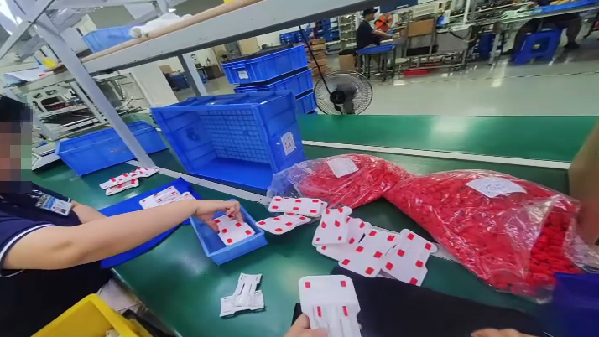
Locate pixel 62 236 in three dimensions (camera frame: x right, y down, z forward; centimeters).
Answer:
(-39.2, 14.9, 37.3)

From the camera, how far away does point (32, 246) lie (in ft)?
1.184

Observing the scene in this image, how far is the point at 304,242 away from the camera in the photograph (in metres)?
0.574

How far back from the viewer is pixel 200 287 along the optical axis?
0.497m

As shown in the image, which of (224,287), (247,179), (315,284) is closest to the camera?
(315,284)

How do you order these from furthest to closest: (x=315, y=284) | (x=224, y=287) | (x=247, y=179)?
1. (x=247, y=179)
2. (x=224, y=287)
3. (x=315, y=284)

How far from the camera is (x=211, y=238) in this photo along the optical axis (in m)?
0.597

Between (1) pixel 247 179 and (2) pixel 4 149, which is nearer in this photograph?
(2) pixel 4 149

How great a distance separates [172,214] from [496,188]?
0.612m

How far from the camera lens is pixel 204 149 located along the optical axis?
3.361 feet

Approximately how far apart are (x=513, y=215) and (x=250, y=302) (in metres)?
0.471

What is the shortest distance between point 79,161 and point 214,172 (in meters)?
0.745

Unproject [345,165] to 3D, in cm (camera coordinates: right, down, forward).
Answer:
(11.4, -0.9, 70.5)

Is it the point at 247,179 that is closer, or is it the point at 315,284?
the point at 315,284

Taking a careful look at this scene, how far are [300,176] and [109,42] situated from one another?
0.754 meters

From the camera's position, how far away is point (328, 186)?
27.20 inches

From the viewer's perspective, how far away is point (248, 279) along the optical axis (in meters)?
0.484

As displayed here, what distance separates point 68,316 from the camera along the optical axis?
0.478 meters

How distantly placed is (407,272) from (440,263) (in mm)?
76

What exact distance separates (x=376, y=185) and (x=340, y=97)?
1.032 metres

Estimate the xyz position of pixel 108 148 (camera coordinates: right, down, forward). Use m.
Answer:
(-0.910, -0.131, 1.139)

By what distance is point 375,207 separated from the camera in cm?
70.1
